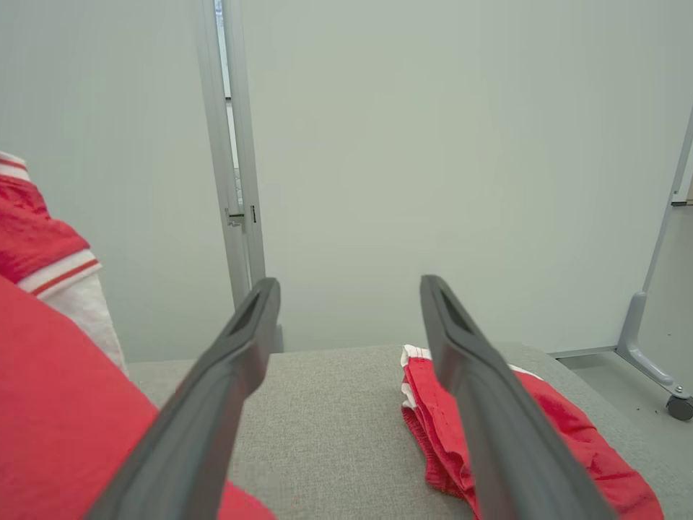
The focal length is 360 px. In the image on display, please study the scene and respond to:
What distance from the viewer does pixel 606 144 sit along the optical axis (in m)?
0.720

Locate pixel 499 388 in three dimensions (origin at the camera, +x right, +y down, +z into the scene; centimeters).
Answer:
(3.1, 2.6, 7.3)

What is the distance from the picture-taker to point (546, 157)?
718 millimetres

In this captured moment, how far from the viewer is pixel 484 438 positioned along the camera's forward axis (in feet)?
0.220

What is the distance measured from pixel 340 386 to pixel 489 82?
609mm

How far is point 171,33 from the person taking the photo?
0.559 meters

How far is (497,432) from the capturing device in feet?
0.213

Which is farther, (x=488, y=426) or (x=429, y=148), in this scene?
(x=429, y=148)

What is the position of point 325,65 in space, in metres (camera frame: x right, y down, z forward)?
(-0.036, -0.341, 0.618)

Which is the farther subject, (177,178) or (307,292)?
(307,292)

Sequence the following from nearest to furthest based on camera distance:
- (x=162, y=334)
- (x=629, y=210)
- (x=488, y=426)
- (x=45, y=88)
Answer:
1. (x=488, y=426)
2. (x=45, y=88)
3. (x=162, y=334)
4. (x=629, y=210)

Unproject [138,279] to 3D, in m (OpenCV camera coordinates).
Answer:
(-0.395, 0.037, 0.659)

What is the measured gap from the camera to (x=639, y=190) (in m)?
0.766

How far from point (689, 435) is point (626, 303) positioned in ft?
0.999

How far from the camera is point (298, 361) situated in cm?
43.8

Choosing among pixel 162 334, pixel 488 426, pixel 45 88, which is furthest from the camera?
pixel 162 334

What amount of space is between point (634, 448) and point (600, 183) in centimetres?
60.6

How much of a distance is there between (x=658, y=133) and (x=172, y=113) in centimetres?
95.2

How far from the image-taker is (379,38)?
2.026ft

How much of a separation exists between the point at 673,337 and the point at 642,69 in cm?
86.1

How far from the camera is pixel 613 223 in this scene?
788mm

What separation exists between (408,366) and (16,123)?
721 mm

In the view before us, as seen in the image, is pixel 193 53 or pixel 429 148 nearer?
pixel 193 53
